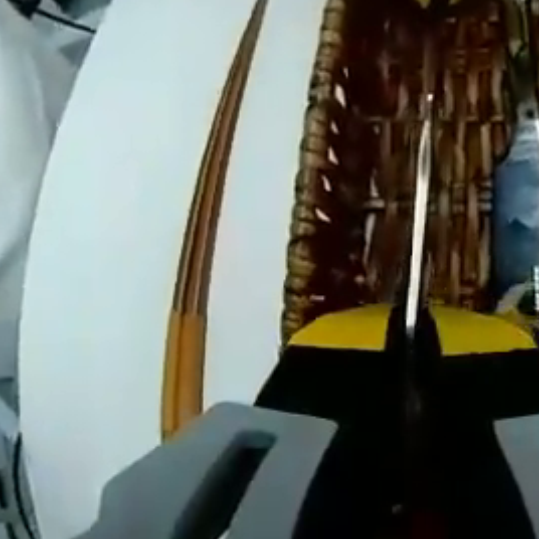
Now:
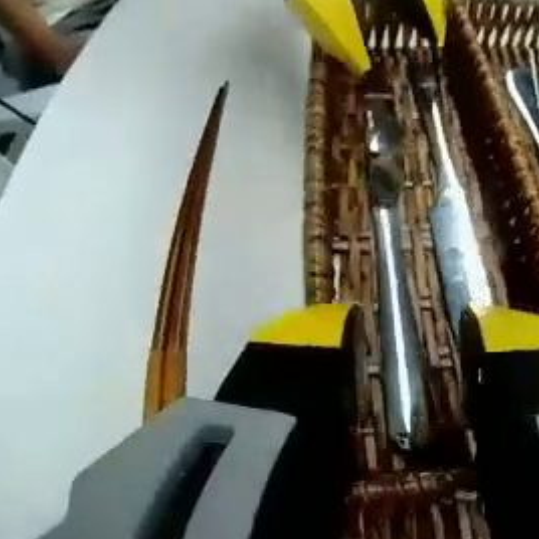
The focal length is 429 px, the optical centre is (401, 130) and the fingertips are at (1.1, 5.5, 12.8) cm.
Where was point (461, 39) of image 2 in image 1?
out of view
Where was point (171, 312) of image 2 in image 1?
[189, 279]
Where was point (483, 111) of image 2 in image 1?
out of view
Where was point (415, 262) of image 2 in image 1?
[465, 232]
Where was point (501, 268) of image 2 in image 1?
out of view
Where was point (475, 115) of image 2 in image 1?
out of view
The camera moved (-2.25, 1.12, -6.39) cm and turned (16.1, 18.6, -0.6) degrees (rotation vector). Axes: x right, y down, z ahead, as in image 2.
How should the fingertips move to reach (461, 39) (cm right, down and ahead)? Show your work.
Match in image 1: out of view, so can't triangulate
Estimated depth: about 22.6 cm
Right of the camera = (x - centre x) * depth / focal length = (461 - 401) * 22.6 / 429 = 3.2 cm
Down from the camera = (y - centre y) * depth / focal length = (39 - 130) * 22.6 / 429 = -4.8 cm
Offset = (right, down, depth) - fingertips = (3.2, -4.8, 22.6) - (1.1, 5.5, 12.8) = (2.1, -10.3, 9.8) cm
Is that point where the fingertips would close? no
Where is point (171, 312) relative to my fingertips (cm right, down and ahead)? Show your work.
Match in image 1: (189, 279)
Lens distortion: large, but it mostly cancels out here
Corrected for the turn = (189, 279) rotated by (-16.1, -18.6, 0.6) degrees = (-102, 506)
Disparity in x = -102 - 171 = -273 px
Pixels from centre = -102 - 401 = -503 px
Depth = (focal length * move right - pixels from centre * move ahead) / disparity = (429 * (-2.25) - (-503) * (-6.39)) / (-273) = (-965.25 - 3214.17) / (-273) = -4179.42 / (-273) = 15.3 cm
Right of the camera: about -9.9 cm
Down from the camera: about 7.9 cm
Offset = (right, down, depth) - fingertips = (-9.9, 7.9, 15.3) - (1.1, 5.5, 12.8) = (-11.0, 2.4, 2.5) cm
Is that point where the fingertips would close? no
